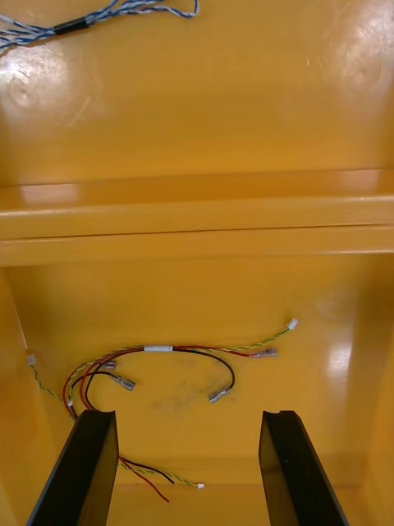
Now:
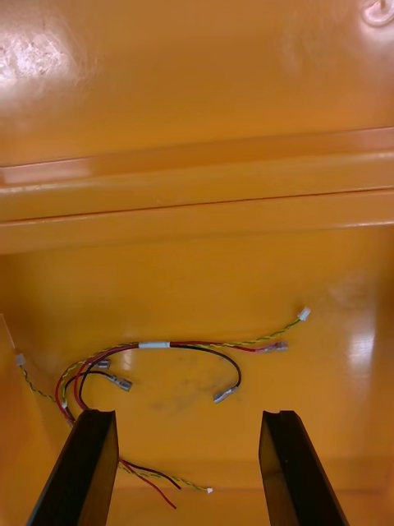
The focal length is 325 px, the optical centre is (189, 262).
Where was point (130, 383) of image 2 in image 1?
[134, 383]
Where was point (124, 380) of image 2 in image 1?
[128, 380]
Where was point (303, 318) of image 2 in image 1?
[291, 327]
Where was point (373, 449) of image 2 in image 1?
[349, 447]
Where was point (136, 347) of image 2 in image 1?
[141, 350]
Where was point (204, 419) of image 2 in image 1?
[199, 418]
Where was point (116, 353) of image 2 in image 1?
[122, 356]
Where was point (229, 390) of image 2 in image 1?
[223, 391]
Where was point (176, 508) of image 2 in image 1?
[169, 502]
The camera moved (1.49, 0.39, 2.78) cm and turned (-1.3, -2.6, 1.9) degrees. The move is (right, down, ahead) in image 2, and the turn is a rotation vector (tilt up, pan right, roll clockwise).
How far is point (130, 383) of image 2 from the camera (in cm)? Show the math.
Same point in image 1: (134, 383)
Lens distortion: small
With the camera's turn undone = (134, 383) rotated by (1.3, 2.6, -1.9) degrees = (153, 375)
Shift in x = 153 − 130 = 23 px
Pixels from centre = 153 − 189 = -36 px
Depth = (focal length × move right − pixels from centre × move ahead) ÷ shift = (325 × 1.49 − (-36) × 2.78) ÷ 23 = (484.25 − (-100.08)) ÷ 23 = 584.33 ÷ 23 = 25.4 cm
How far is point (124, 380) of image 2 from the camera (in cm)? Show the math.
Same point in image 1: (128, 380)
Lens distortion: small
With the camera's turn undone = (128, 380) rotated by (1.3, 2.6, -1.9) degrees = (147, 373)
Shift in x = 147 − 124 = 23 px
Pixels from centre = 147 − 189 = -42 px
Depth = (focal length × move right − pixels from centre × move ahead) ÷ shift = (325 × 1.49 − (-42) × 2.78) ÷ 23 = (484.25 − (-116.76)) ÷ 23 = 601.01 ÷ 23 = 26.1 cm
